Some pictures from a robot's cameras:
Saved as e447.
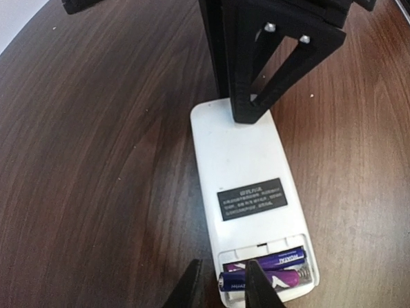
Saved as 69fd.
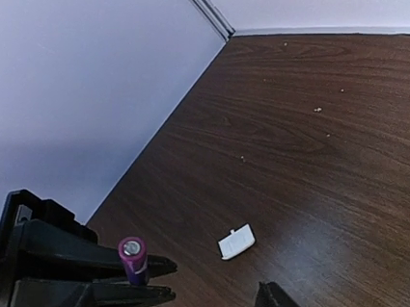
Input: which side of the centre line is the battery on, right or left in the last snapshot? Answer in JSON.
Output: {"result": "left"}
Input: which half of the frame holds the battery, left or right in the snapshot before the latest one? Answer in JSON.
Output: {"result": "right"}
